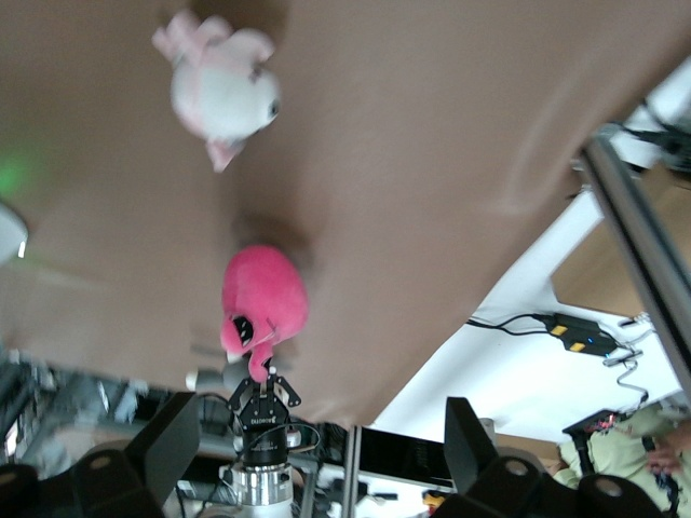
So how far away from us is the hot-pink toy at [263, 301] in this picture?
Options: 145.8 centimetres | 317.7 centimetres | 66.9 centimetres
66.9 centimetres
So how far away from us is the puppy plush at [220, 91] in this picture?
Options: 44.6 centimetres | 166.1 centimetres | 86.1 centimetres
44.6 centimetres
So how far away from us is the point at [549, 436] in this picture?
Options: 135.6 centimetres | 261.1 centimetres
135.6 centimetres
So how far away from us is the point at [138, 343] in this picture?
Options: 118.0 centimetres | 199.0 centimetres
118.0 centimetres
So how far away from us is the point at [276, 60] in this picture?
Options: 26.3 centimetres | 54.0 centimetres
54.0 centimetres
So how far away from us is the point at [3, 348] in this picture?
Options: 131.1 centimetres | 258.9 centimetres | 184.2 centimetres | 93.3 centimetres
131.1 centimetres
